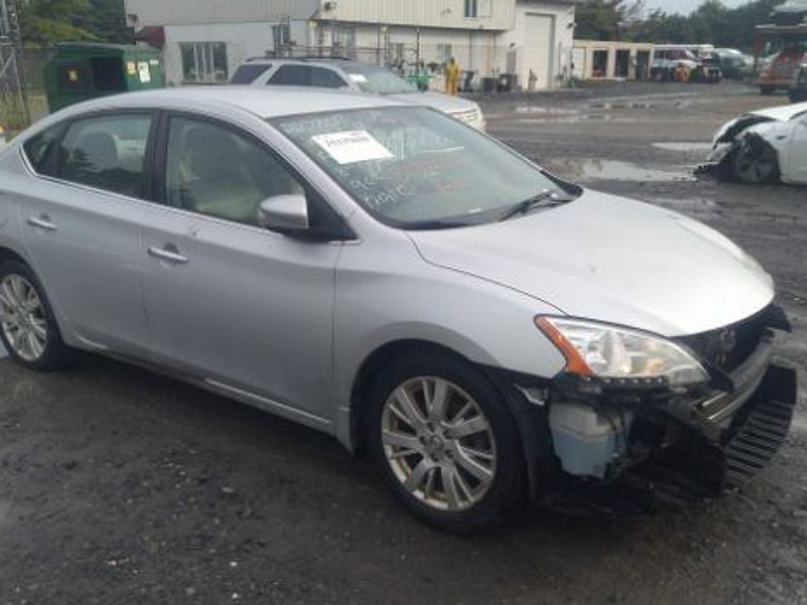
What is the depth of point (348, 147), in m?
3.754
